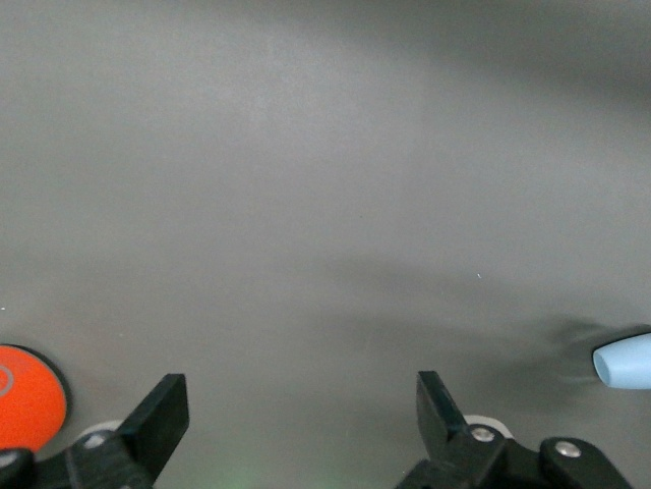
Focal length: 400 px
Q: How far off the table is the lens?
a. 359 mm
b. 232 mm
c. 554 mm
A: c. 554 mm
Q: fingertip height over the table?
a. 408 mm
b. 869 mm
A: a. 408 mm
